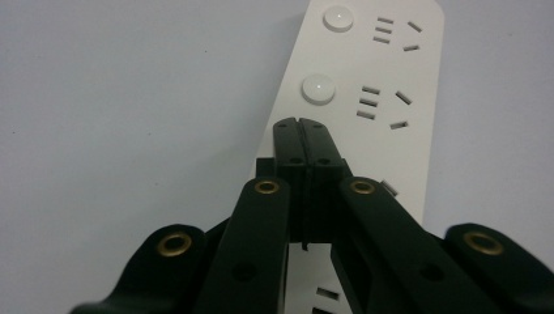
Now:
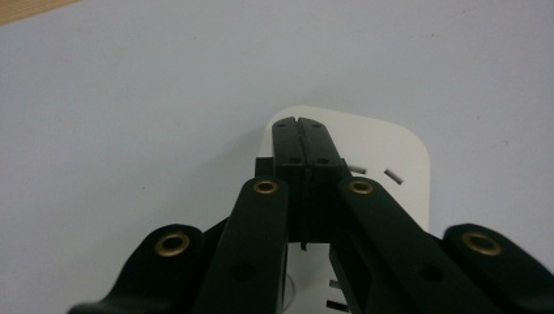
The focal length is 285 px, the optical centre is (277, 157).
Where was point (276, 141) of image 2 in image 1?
on the gripper
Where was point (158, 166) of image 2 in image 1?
[217, 38]
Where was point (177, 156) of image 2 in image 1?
[232, 31]
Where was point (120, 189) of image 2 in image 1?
[186, 52]
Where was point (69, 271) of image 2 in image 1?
[148, 105]
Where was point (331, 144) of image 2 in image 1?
on the gripper
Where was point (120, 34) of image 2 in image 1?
out of view
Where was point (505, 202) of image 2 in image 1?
[504, 79]
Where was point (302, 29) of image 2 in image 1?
out of view
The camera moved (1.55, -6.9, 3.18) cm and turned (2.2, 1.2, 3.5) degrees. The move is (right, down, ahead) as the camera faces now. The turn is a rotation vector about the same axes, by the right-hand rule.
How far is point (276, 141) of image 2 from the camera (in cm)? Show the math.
Match in image 1: it moves with the camera, so can't triangulate
Estimated depth ≈ 9.5 cm
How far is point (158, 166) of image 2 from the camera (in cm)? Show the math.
Match in image 1: (217, 38)
Lens distortion: small
Corrected for the turn = (217, 38) rotated by (-2.2, -1.2, -3.5) degrees = (205, 54)
Disparity in y = 54 − 166 = -112 px
Pixels from centre = 54 − 157 = -103 px
Depth = (focal length × move down − pixels from centre × move ahead) / disparity = (285 × (-6.9) − (-103) × 3.18) / (-112) = (-1966.5 − (-327.54)) / (-112) = -1638.96 / (-112) = 14.6 cm
